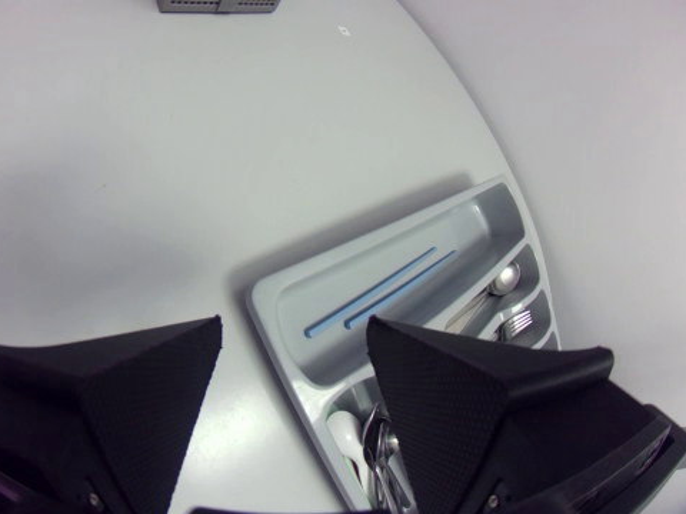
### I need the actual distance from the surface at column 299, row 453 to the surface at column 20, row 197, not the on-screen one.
It's about 0.276 m.

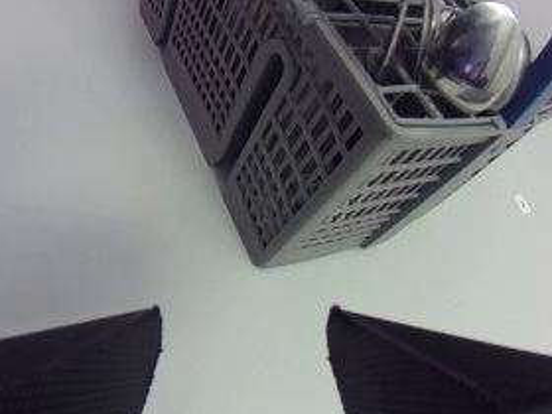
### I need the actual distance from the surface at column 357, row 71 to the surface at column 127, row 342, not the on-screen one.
It's about 0.101 m.

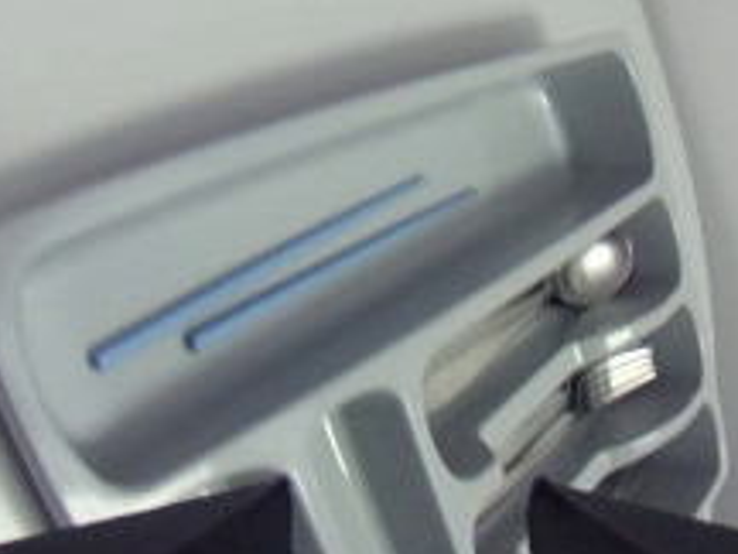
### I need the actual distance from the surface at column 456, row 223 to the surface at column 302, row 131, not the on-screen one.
It's about 0.137 m.

